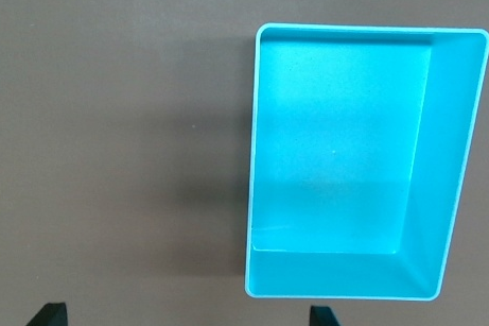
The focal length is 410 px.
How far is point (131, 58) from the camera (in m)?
0.522
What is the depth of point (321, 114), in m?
0.541
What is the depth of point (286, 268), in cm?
56.3
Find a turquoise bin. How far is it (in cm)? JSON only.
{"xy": [364, 110], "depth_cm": 53.9}
